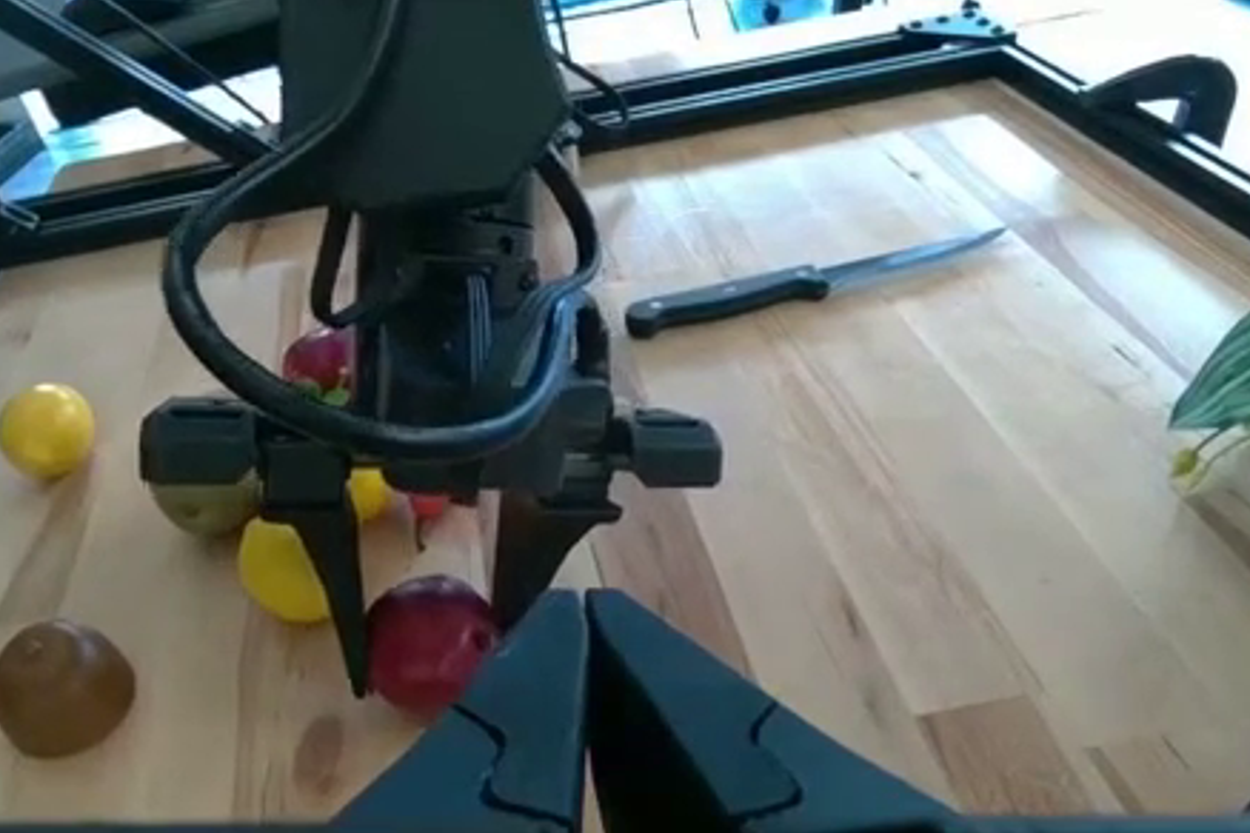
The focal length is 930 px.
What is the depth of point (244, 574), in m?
0.347
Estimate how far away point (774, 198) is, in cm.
56.1
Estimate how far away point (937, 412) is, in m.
0.401
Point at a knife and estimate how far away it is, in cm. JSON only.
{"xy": [726, 300], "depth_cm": 47.3}
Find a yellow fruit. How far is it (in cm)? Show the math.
Pixel: (47, 417)
Edges: (45, 386), (45, 477)
Size in the image = 477 - 386 = 91 px
Real size ≈ 4.5 cm
Depth = focal length · real size / size in the image = 930 · 4.5 / 91 = 46.0 cm
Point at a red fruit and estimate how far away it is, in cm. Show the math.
Pixel: (435, 634)
Edges: (376, 690), (475, 591)
Size in the image = √((475 - 376)² + (690 - 591)²) = 140 px
Real size ≈ 4.6 cm
Depth = focal length · real size / size in the image = 930 · 4.6 / 140 = 30.6 cm
